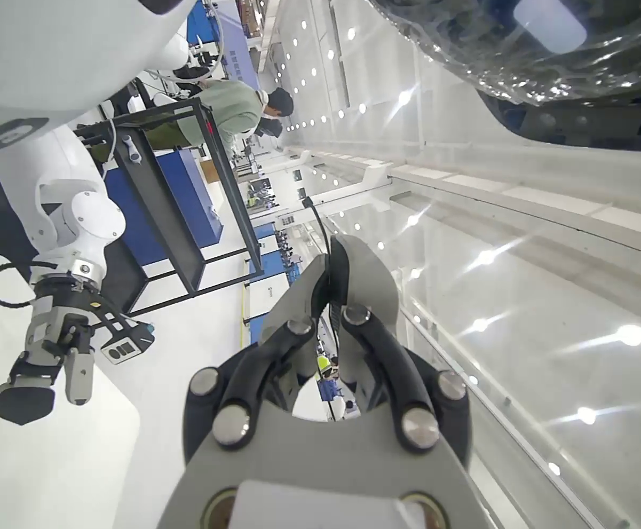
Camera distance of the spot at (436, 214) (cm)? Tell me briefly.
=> Relative to the camera, the spot at (436, 214) sits at a depth of 417.3 cm.
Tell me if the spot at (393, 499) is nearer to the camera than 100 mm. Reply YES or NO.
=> YES.
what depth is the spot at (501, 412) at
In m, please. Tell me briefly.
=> The distance from the camera to the spot at (501, 412) is 3.991 m.
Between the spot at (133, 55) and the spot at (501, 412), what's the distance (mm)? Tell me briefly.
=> The straight-line distance between the spot at (133, 55) and the spot at (501, 412) is 5482 mm.
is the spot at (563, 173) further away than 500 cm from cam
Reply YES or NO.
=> NO.
